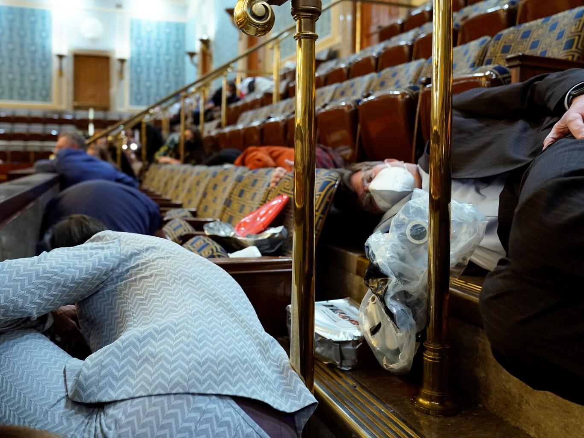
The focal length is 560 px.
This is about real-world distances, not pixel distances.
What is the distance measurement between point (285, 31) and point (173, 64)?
24.7 feet

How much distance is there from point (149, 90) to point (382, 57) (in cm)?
848

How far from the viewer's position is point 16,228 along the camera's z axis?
169 centimetres

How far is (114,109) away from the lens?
36.1 feet

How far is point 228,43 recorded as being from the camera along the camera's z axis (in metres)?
9.48

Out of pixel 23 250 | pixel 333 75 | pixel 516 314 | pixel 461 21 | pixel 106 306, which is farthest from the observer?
pixel 333 75

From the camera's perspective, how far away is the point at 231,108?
18.9ft

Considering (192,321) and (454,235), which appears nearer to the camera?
(192,321)

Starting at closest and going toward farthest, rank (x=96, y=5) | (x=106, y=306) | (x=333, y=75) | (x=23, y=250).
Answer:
1. (x=106, y=306)
2. (x=23, y=250)
3. (x=333, y=75)
4. (x=96, y=5)

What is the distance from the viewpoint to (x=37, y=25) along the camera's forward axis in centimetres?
1061

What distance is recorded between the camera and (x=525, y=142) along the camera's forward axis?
109cm

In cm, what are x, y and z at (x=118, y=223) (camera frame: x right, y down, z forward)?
(-71, 2, 230)

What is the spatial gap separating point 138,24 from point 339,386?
36.8 ft

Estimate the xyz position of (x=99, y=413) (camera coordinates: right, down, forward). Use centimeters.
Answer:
(-26, 27, 77)

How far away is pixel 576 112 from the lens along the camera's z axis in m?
0.89

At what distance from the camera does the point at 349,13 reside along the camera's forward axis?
5689mm

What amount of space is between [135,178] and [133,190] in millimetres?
3413

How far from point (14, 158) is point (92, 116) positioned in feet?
7.69

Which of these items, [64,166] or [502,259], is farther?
[64,166]

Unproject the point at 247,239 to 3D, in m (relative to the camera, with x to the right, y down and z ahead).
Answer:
(-0.13, 0.06, 1.66)

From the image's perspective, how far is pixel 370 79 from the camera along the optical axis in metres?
3.20

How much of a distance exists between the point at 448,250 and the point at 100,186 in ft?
6.16

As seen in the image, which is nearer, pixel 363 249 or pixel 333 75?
pixel 363 249
